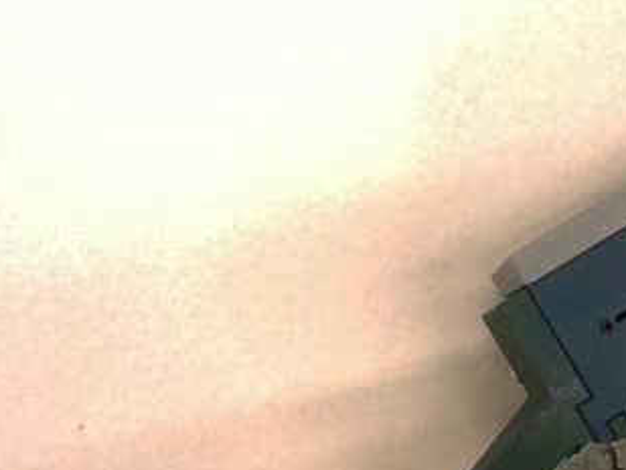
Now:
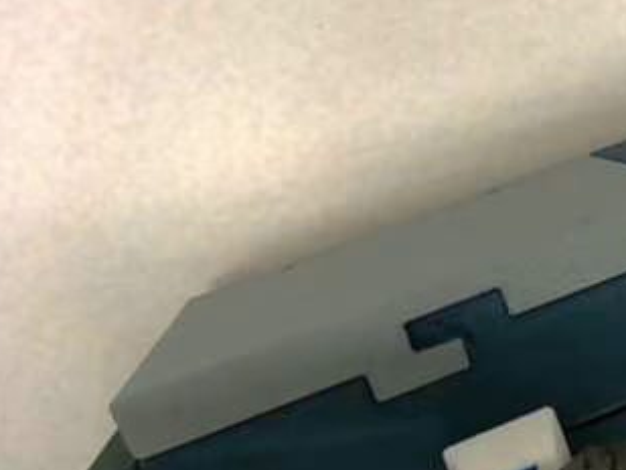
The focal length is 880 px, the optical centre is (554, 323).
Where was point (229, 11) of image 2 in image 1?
[483, 110]
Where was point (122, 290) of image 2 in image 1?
[444, 287]
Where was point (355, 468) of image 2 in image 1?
out of view
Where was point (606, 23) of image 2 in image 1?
out of view
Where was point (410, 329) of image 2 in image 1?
out of view
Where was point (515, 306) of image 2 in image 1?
out of view
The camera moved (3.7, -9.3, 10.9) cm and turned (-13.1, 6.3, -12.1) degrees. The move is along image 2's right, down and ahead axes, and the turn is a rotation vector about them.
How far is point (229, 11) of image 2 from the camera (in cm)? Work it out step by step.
In image 1: (483, 110)
Lens distortion: small
Corrected for the turn = (483, 110) rotated by (13.1, -6.3, 12.1) degrees = (448, -145)
Parallax in x = 448 - 229 = 219 px
Pixels from centre = 448 - 554 = -106 px
Depth = (focal length * move right - pixels from centre * move ahead) / parallax = (880 * 3.7 - (-106) * 10.9) / 219 = (3256 - (-1155.4)) / 219 = 4411.4 / 219 = 20.1 cm
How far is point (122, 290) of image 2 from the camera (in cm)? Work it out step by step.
In image 1: (444, 287)
Lens distortion: small
Corrected for the turn = (444, 287) rotated by (13.1, -6.3, 12.1) degrees = (371, 44)
Parallax in x = 371 - 122 = 249 px
Pixels from centre = 371 - 554 = -183 px
Depth = (focal length * move right - pixels from centre * move ahead) / parallax = (880 * 3.7 - (-183) * 10.9) / 249 = (3256 - (-1994.7)) / 249 = 5250.7 / 249 = 21.1 cm
